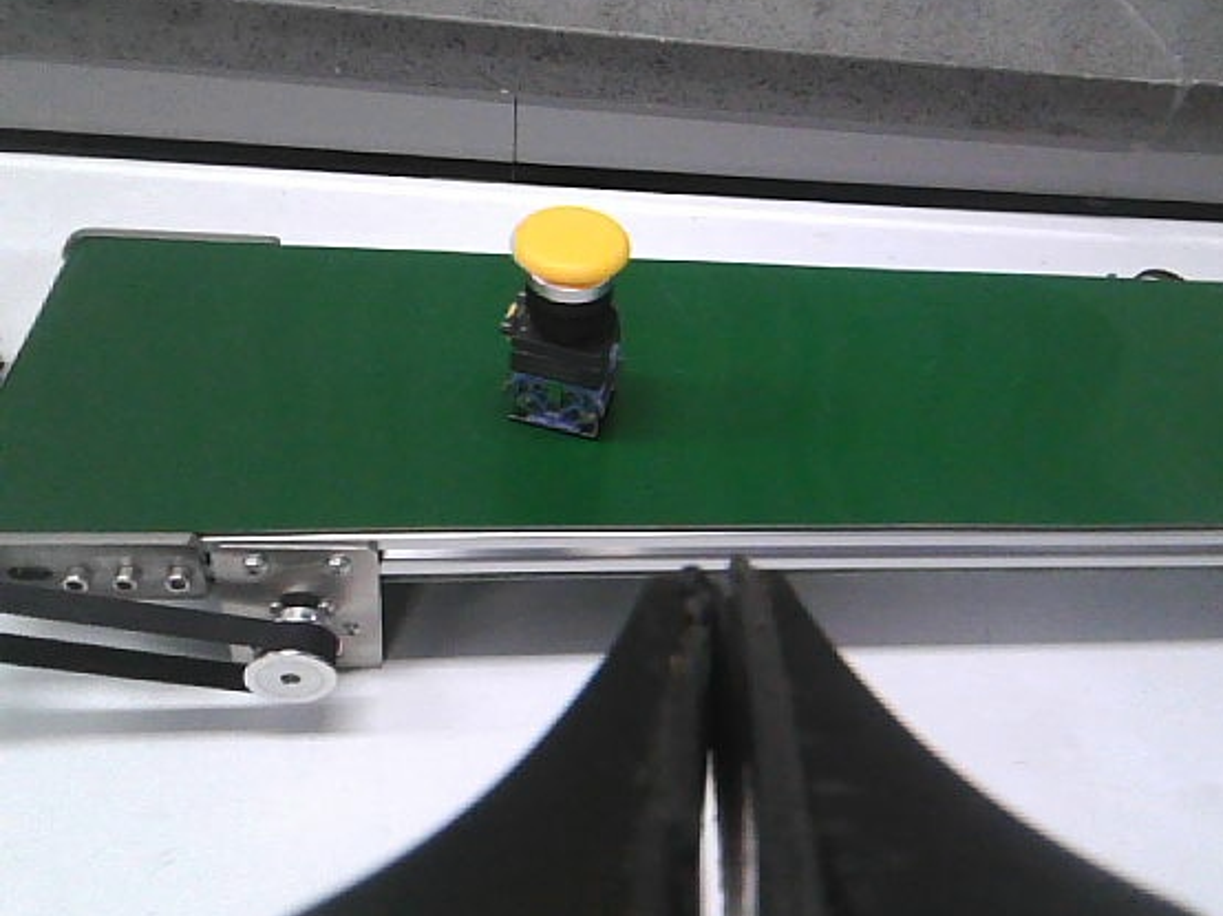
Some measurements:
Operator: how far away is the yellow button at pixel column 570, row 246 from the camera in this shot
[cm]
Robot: About 33.9 cm from the camera.
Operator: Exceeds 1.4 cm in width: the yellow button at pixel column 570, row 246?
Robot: yes
